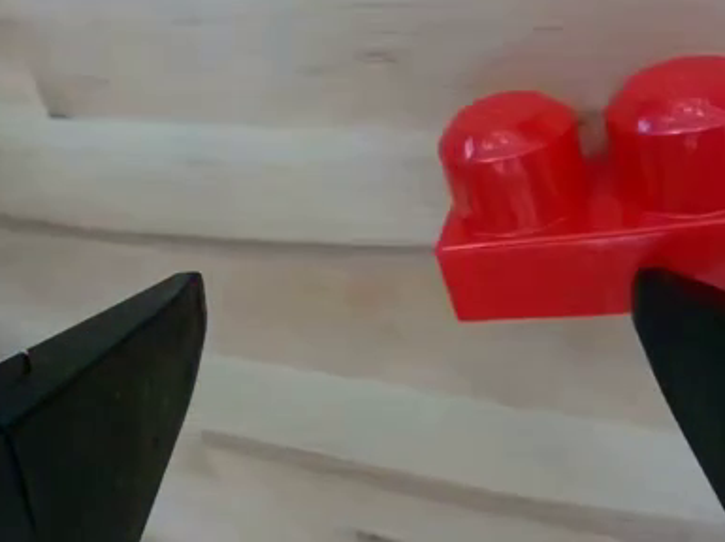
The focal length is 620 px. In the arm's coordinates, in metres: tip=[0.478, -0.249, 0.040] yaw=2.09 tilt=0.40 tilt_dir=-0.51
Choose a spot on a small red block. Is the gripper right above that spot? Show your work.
Small red block: at (618, 194)
Going straight down, the gripper lands at: (455, 262)
Gap right in the image ≈ 0.027 m
Gap up in the image ≈ 0.012 m
Image right, in the arm's axes = (cos(yaw), sin(yaw)) = (cos(2.09), sin(2.09)) = (-0.496, 0.868)
Image up, in the arm's axes = (-sin(yaw), cos(yaw)) = (-0.868, -0.496)
Move = gap right × image right + gap up × image up = 0.027 × (-0.496, 0.868) + 0.012 × (-0.868, -0.496) = (-0.024, 0.017) m
Target = tip + move = (0.478, -0.249) + (-0.024, 0.017) = (0.454, -0.232) m
Length of the move = √((-0.024)² + 0.017²) = 0.029 m
Lined up (within 0.02 m)? 0.029 ≥ 0.02, so no
